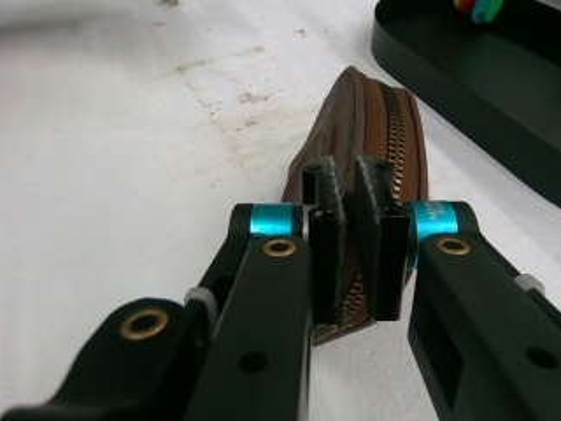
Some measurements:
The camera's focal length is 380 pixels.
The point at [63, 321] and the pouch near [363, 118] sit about 15.4 cm from each other.
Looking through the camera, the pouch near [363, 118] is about 13.2 cm away.
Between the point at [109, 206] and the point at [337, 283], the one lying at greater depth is the point at [109, 206].
